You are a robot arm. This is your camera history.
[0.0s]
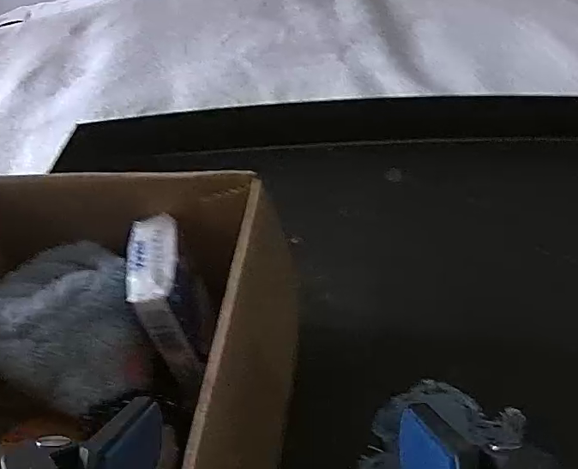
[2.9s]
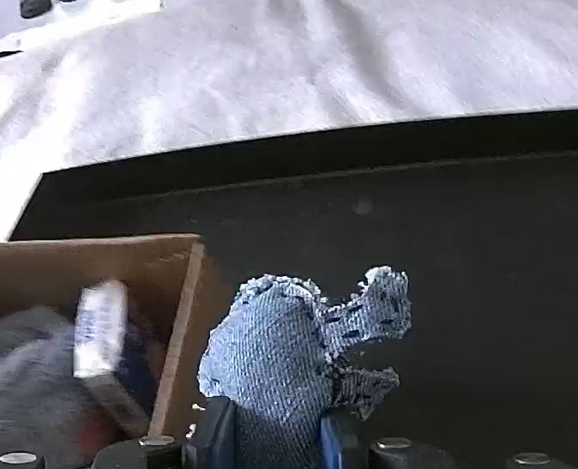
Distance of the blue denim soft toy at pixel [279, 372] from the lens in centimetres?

~13.2 cm

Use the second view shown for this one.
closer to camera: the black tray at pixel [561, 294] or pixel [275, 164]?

the black tray at pixel [561, 294]

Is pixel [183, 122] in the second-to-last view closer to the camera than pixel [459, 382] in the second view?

nope

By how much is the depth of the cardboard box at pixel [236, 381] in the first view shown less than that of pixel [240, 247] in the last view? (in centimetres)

16.4 cm

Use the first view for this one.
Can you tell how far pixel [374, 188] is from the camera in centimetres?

~38.1 cm

